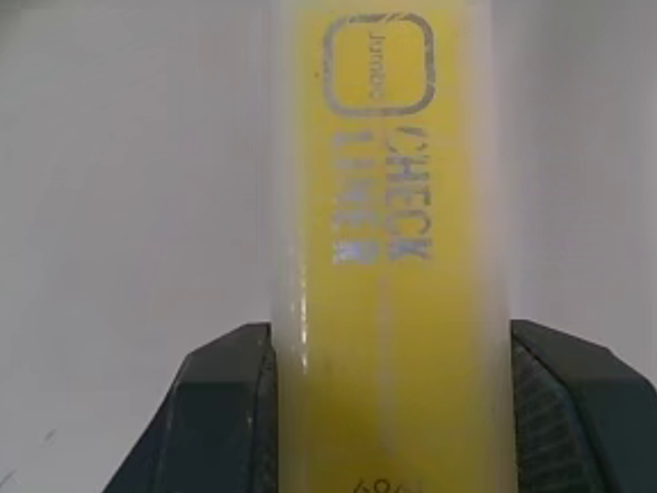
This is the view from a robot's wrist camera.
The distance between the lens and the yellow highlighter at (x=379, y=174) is 9cm.
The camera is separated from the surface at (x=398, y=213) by 9cm.
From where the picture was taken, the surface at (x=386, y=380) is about 9cm away.
